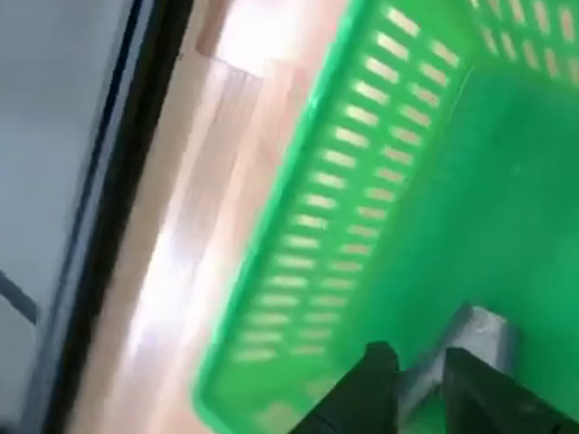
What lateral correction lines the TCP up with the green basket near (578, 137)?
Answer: Best guess: 0.066 m right.
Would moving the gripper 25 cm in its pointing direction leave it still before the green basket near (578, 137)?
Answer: no
